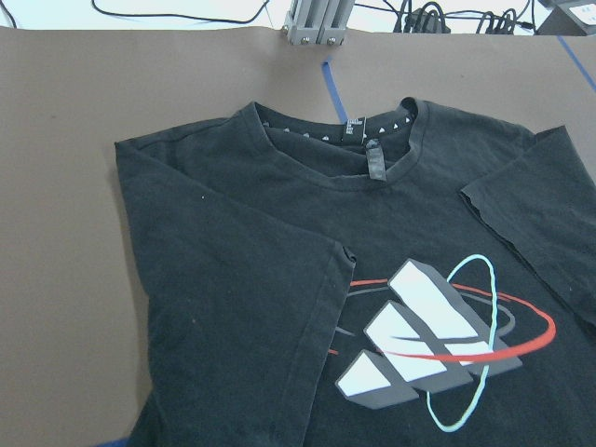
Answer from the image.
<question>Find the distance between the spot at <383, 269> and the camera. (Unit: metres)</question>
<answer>0.383</answer>
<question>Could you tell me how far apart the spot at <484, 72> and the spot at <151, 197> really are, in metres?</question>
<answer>0.457</answer>
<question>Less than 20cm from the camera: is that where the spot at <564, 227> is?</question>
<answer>no</answer>
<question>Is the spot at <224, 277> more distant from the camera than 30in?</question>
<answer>no</answer>
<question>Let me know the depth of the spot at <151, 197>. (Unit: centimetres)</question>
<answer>35.8</answer>
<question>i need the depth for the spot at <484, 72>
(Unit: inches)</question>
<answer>22.3</answer>
